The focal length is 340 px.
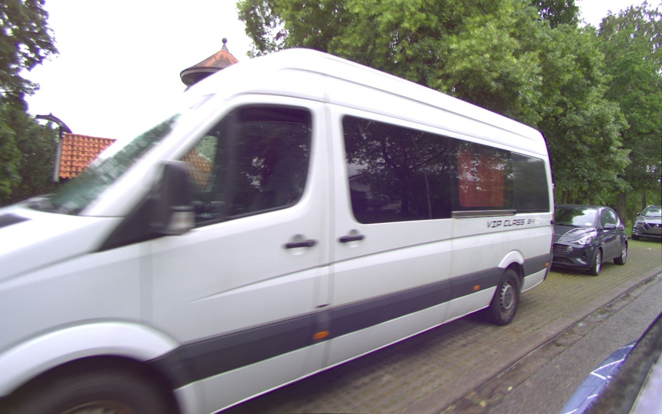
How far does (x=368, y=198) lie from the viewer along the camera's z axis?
8.27 ft

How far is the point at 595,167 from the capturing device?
11.7m

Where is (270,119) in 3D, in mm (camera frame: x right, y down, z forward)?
(-353, -503, 2139)

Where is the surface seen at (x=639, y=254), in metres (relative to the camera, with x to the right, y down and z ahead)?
(9.46, 1.50, 10.35)

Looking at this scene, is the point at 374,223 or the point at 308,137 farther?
the point at 374,223

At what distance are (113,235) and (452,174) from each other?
281 centimetres

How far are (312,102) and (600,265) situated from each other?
7995 millimetres

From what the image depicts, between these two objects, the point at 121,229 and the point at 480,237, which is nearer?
the point at 121,229

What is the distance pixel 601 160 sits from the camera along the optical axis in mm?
12009

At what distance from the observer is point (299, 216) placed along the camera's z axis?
218 centimetres

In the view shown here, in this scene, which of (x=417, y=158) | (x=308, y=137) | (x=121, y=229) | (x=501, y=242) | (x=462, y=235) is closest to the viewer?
(x=121, y=229)

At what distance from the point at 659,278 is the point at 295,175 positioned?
30.2 ft

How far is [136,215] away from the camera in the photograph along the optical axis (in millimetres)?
1628

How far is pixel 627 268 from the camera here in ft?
26.3

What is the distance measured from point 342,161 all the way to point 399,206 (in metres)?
0.59

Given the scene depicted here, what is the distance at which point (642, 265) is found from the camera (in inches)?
335

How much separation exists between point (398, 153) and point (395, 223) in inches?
22.5

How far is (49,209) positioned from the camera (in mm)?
1581

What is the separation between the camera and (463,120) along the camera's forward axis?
356cm

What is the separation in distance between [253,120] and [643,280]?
8606 mm

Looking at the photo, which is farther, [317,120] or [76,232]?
[317,120]

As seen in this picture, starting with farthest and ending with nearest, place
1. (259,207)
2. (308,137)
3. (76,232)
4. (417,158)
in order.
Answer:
(417,158) > (308,137) > (259,207) > (76,232)

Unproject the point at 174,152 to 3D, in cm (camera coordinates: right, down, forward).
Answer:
(-79, -26, 179)
